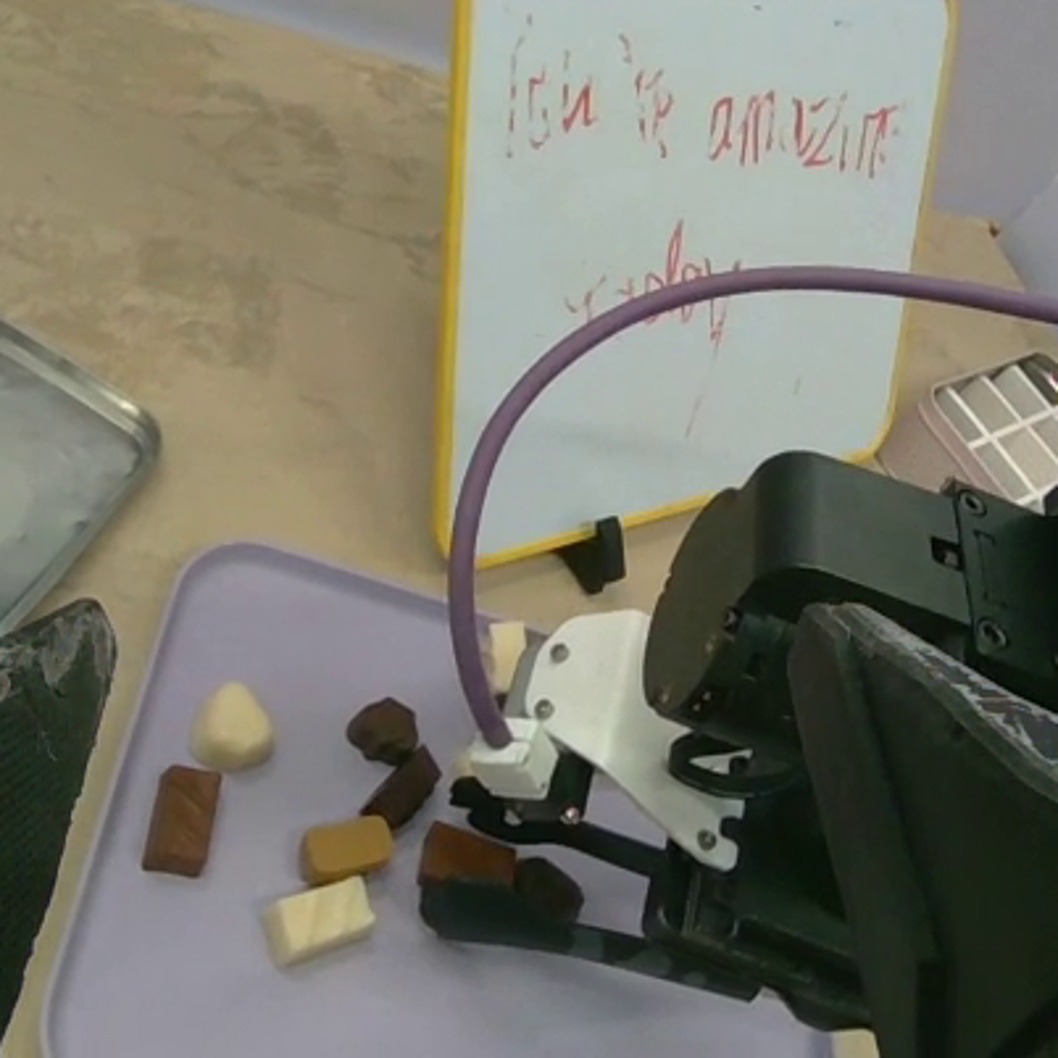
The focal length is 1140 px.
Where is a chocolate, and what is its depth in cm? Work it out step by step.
Location: (180, 827)
Endpoints: (172, 872), (193, 769)
Apparent size = √((193 - 172)² + (872 - 769)²) = 105 px
Physical size ≈ 3.5 cm
Depth = focal length × physical size / apparent size = 1140 × 3.5 / 105 = 38.0 cm
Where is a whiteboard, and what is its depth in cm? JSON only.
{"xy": [701, 77], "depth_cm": 51.7}
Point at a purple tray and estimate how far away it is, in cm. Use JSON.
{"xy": [290, 625], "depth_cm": 47.4}
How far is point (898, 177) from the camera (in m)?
0.642
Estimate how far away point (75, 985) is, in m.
0.360
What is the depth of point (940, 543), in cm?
24.5
